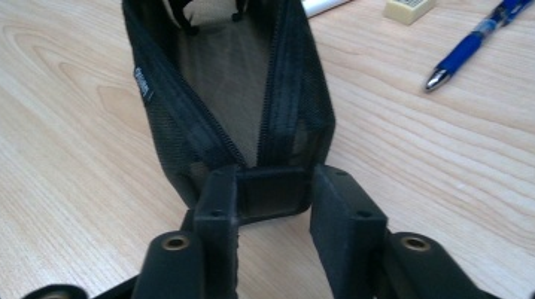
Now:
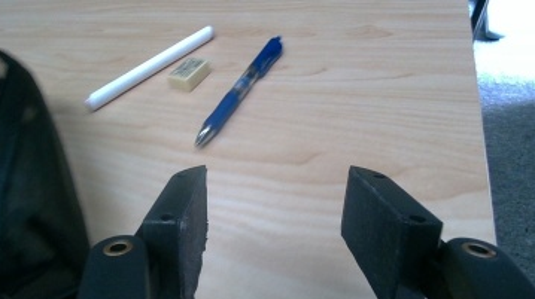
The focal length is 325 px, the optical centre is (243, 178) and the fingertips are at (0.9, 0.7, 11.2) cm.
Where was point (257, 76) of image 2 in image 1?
[502, 22]
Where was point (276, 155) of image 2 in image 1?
[528, 123]
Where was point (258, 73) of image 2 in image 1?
[505, 19]
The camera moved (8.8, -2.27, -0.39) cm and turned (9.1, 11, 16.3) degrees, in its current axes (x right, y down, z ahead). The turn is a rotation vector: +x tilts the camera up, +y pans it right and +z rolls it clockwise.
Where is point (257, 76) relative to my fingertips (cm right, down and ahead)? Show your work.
Match in image 1: (502, 22)
Lens distortion: small
Corrected for the turn = (502, 22) rotated by (-9.1, -11, -16.3) degrees = (364, 47)
Shift in x = 364 - 257 = 107 px
Pixels from centre = 364 - 243 = 121 px
Depth = (focal length × move right - pixels from centre × move ahead) / shift = (325 × 8.8 - 121 × (-0.39)) / 107 = (2860 - (-47.19)) / 107 = 2907.19 / 107 = 27.2 cm
Right of the camera = (x - centre x) × depth / focal length = (257 - 243) × 27.2 / 325 = 1.2 cm
Down from the camera = (y - centre y) × depth / focal length = (76 - 178) × 27.2 / 325 = -8.5 cm
From the fingertips = (right, down, depth) - fingertips = (1.2, -8.5, 27.2) - (0.9, 0.7, 11.2) = (0.3, -9.2, 16.0) cm
Between the fingers? no
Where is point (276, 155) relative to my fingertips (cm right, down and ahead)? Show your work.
Match in image 1: (528, 123)
Lens distortion: small
Corrected for the turn = (528, 123) rotated by (-9.1, -11, -16.3) degrees = (412, 120)
Shift in x = 412 - 276 = 136 px
Pixels from centre = 412 - 243 = 169 px
Depth = (focal length × move right - pixels from centre × move ahead) / shift = (325 × 8.8 - 169 × (-0.39)) / 136 = (2860 - (-65.91)) / 136 = 2925.91 / 136 = 21.5 cm
Right of the camera = (x - centre x) × depth / focal length = (276 - 243) × 21.5 / 325 = 2.2 cm
Down from the camera = (y - centre y) × depth / focal length = (155 - 178) × 21.5 / 325 = -1.5 cm
From the fingertips = (right, down, depth) - fingertips = (2.2, -1.5, 21.5) - (0.9, 0.7, 11.2) = (1.3, -2.2, 10.3) cm
Between the fingers? no
